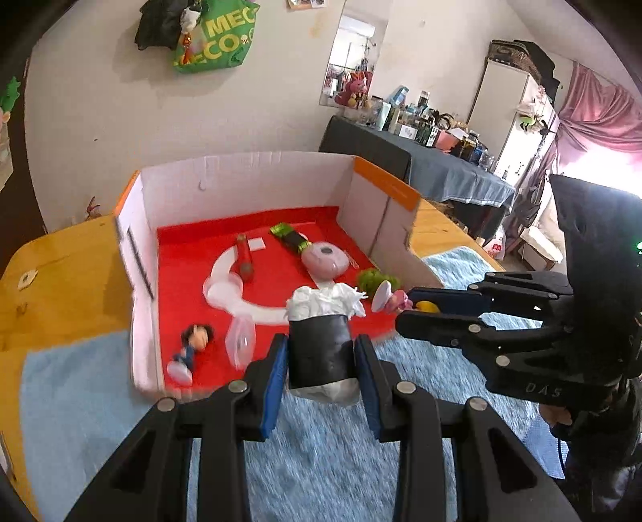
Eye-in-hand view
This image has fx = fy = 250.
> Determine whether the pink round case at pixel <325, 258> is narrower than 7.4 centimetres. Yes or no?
yes
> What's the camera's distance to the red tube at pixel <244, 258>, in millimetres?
roughly 256 millimetres
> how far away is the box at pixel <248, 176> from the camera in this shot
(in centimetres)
roughly 26 centimetres
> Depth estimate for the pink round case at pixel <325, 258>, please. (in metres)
roughly 0.26 metres
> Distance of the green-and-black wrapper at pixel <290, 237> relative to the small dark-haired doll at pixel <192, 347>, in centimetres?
roughly 18 centimetres
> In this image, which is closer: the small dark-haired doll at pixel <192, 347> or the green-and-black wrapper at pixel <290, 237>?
the small dark-haired doll
